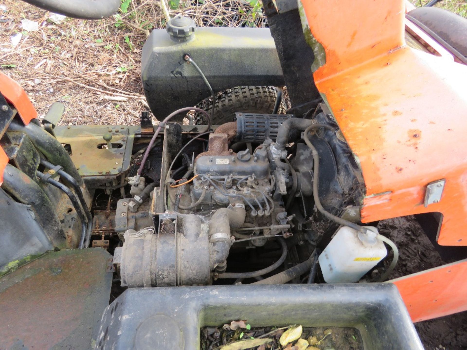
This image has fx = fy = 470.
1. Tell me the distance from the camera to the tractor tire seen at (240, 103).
Approximately 1.810 m.
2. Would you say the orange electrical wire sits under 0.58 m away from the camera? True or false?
False.
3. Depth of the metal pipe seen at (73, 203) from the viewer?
Looks like 1.377 m.
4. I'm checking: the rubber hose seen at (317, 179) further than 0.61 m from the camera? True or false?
True.
